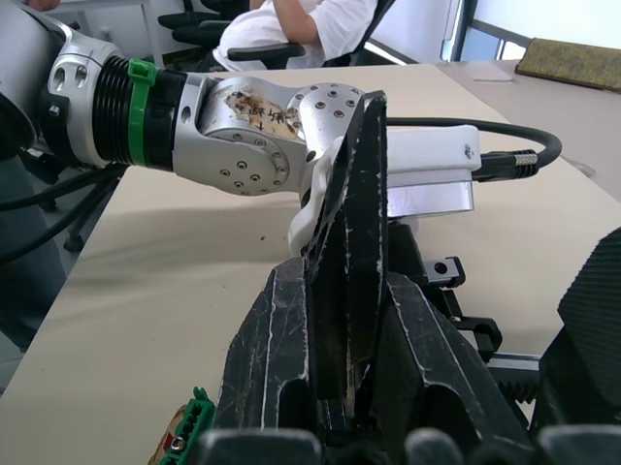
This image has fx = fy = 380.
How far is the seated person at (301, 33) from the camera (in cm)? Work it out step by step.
Actual size ≈ 45.0 cm
Edges: (222, 35), (364, 32)
Apparent size = √((364 − 222)² + (35 − 32)²) = 142 px
Depth = focal length × actual size ÷ apparent size = 380 × 45.0 ÷ 142 = 120.4 cm
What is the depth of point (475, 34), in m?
1.27
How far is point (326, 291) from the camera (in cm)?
7.8
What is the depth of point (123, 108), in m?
0.19
